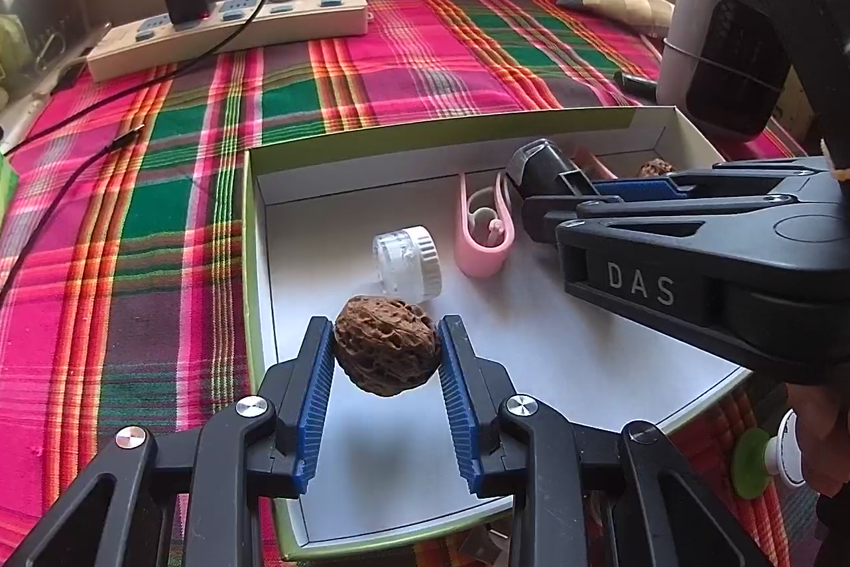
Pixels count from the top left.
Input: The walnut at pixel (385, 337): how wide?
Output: 1.1 inches
